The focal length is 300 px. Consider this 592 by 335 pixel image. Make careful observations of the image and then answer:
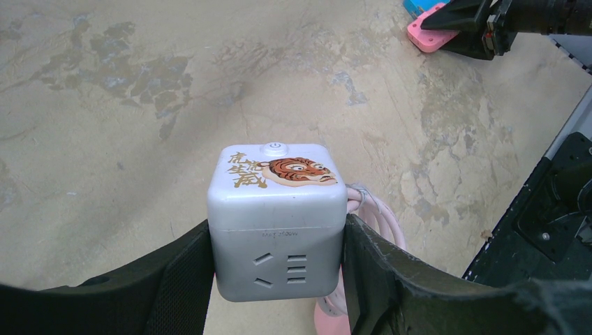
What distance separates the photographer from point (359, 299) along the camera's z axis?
115mm

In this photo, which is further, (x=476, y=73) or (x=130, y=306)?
(x=476, y=73)

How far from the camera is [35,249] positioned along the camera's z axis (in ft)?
0.961

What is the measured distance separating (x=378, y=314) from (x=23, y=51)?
470mm

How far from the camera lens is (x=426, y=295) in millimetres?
62

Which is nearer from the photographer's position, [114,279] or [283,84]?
[114,279]

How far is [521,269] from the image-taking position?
0.369 m

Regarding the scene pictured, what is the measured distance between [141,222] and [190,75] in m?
0.187

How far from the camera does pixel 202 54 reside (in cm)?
38.8

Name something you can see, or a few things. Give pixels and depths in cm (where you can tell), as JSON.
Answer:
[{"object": "socket", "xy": [278, 202], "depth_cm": 11.3}, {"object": "pink cable", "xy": [370, 210]}]

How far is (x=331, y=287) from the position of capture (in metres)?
0.131

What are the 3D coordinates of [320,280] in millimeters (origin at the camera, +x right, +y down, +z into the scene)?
(9, 48, 129)

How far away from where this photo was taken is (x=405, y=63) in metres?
0.440

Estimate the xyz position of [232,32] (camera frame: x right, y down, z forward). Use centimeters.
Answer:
(-9.3, -18.7, 40.5)

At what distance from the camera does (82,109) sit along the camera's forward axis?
1.118ft

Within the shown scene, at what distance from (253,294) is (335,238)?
4.3cm

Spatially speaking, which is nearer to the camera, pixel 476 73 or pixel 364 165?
pixel 364 165

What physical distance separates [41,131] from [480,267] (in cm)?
53.2
